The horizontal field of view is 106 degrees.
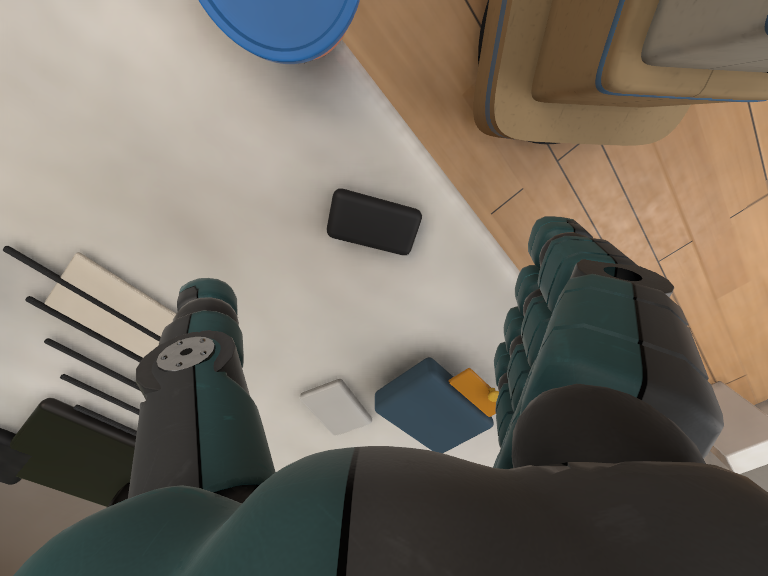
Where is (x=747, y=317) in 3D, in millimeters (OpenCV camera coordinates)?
(1652, 134, 1313)

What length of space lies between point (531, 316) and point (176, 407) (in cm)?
13.7

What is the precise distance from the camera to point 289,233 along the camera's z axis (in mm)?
303

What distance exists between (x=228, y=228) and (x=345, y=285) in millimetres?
135

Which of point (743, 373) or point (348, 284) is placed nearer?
point (348, 284)

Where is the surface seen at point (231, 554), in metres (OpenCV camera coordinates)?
(-0.013, 0.023, 0.025)

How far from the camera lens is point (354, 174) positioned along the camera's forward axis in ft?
0.906

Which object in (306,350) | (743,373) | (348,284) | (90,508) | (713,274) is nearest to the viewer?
(348,284)

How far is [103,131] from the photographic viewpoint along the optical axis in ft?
0.831

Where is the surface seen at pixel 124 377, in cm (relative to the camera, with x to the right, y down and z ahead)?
(-34.7, 12.0, 38.6)

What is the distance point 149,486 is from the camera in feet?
0.228

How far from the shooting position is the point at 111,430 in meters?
0.431

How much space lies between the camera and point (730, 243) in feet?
3.710

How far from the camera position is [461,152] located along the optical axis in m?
0.946

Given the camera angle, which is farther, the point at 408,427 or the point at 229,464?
the point at 408,427

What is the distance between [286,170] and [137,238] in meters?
0.177

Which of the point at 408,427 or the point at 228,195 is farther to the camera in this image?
the point at 408,427

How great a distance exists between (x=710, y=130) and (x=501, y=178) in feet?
2.195

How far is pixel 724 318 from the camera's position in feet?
4.305

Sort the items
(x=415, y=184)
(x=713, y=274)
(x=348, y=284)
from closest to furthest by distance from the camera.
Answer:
1. (x=415, y=184)
2. (x=348, y=284)
3. (x=713, y=274)

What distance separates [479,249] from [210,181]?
28.0 centimetres

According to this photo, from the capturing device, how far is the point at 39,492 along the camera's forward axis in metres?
0.843

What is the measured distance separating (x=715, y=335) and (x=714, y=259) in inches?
17.88
